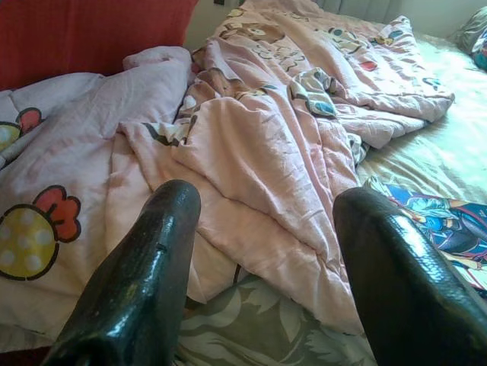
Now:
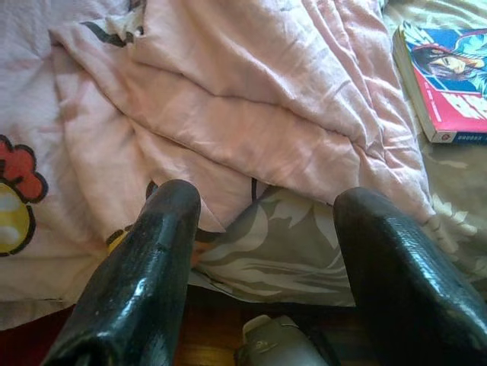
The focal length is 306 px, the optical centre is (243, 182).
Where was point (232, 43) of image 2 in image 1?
[246, 165]
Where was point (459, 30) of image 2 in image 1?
[412, 191]
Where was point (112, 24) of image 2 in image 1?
[164, 128]
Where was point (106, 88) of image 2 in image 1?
[147, 171]
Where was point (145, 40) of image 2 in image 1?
[186, 148]
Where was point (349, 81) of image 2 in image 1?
[322, 210]
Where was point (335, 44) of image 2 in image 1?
[317, 182]
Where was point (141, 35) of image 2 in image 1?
[185, 144]
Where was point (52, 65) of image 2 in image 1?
[112, 145]
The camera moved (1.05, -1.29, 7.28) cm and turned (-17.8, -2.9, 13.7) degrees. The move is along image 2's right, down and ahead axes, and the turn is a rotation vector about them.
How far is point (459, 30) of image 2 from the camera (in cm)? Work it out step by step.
In image 1: (412, 191)
Lens distortion: too large to triangulate
Depth ≈ 32.6 cm
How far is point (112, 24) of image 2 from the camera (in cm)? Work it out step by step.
In image 1: (164, 128)
Lens distortion: small
With the camera's turn undone = (164, 128) rotated by (17.8, 2.9, -13.7) degrees = (150, 45)
Disparity in x = 150 − 112 = 38 px
Pixels from centre = 150 − 243 = -93 px
Depth = (focal length × move right − pixels from centre × move ahead) ÷ disparity = (306 × 1.05 − (-93) × 7.28) ÷ 38 = (321.3 − (-677.04)) ÷ 38 = 998.34 ÷ 38 = 26.3 cm
